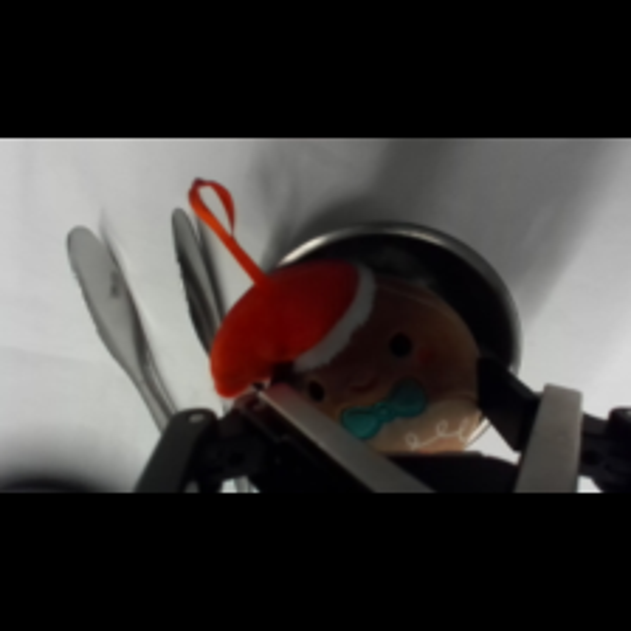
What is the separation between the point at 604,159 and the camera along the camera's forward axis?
0.563 feet

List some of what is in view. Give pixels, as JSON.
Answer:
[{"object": "small silver bowl", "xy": [471, 288]}]

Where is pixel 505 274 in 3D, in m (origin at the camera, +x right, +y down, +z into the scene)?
(0.106, -0.025, 0.191)

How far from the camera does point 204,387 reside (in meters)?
0.217

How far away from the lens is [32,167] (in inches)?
6.87

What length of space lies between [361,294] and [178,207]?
115 millimetres

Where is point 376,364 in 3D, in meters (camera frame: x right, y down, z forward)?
(0.022, 0.017, 0.127)

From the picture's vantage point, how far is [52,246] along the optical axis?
0.617 feet

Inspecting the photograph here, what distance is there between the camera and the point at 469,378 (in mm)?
131

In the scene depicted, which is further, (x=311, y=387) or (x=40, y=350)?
(x=40, y=350)

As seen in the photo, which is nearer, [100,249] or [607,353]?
[100,249]

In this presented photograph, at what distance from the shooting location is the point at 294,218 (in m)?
0.182

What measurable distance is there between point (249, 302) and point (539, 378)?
189 mm

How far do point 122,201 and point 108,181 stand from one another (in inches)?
0.44

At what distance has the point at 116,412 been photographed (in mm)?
225

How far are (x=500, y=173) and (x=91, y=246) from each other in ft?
0.702

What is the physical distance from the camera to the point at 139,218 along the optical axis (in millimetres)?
182

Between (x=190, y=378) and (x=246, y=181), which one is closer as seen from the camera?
(x=246, y=181)
